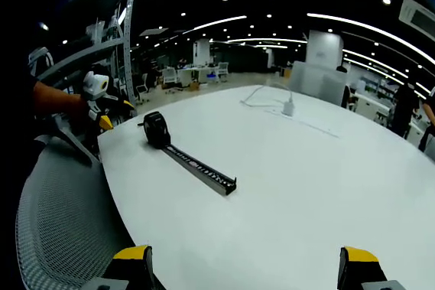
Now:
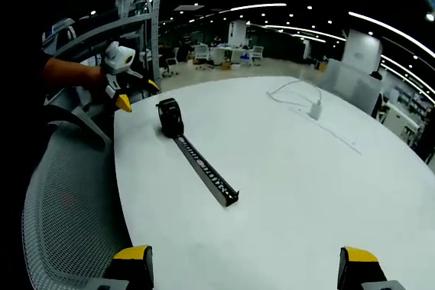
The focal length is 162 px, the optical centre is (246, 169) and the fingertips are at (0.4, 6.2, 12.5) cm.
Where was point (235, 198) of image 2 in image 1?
[233, 185]
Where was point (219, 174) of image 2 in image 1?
[213, 169]
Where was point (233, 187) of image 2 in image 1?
[229, 176]
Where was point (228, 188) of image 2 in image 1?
[225, 178]
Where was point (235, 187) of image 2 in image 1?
[231, 177]
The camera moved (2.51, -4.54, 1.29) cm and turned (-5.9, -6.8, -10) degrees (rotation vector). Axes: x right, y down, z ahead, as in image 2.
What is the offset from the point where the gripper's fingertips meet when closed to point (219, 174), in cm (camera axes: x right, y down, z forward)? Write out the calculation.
Same point in image 1: (213, 169)
Lens distortion: small
Corrected for the turn = (213, 169) rotated by (5.9, 6.8, 10) degrees = (234, 148)
Shift in y = 148 − 174 = -26 px
Pixels from centre = 148 − 169 = -21 px
Depth = (focal length × move down − pixels from centre × move ahead) ÷ shift = (162 × (-4.54) − (-21) × 1.29) ÷ (-26) = (-735.48 − (-27.09)) ÷ (-26) = -708.39 ÷ (-26) = 27.2 cm
Right of the camera = (x − centre x) × depth ÷ focal length = (219 − 246) × 27.2 ÷ 162 = -4.5 cm
Down from the camera = (y − centre y) × depth ÷ focal length = (174 − 169) × 27.2 ÷ 162 = 0.8 cm
From the fingertips = (right, down, depth) − fingertips = (-4.5, 0.8, 27.2) − (0.4, 6.2, 12.5) = (-4.9, -5.4, 14.7) cm
Is that point where the fingertips would close? no
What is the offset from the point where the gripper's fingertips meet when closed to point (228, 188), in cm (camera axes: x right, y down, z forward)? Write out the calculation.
Same point in image 1: (225, 178)
Lens distortion: small
Corrected for the turn = (225, 178) rotated by (5.9, 6.8, 10) degrees = (244, 159)
Shift in y = 159 − 188 = -29 px
Pixels from centre = 159 − 169 = -10 px
Depth = (focal length × move down − pixels from centre × move ahead) ÷ shift = (162 × (-4.54) − (-10) × 1.29) ÷ (-29) = (-735.48 − (-12.9)) ÷ (-29) = -722.58 ÷ (-29) = 24.9 cm
Right of the camera = (x − centre x) × depth ÷ focal length = (228 − 246) × 24.9 ÷ 162 = -2.8 cm
Down from the camera = (y − centre y) × depth ÷ focal length = (188 − 169) × 24.9 ÷ 162 = 2.9 cm
From the fingertips = (right, down, depth) − fingertips = (-2.8, 2.9, 24.9) − (0.4, 6.2, 12.5) = (-3.2, -3.3, 12.4) cm
Is that point where the fingertips would close? no
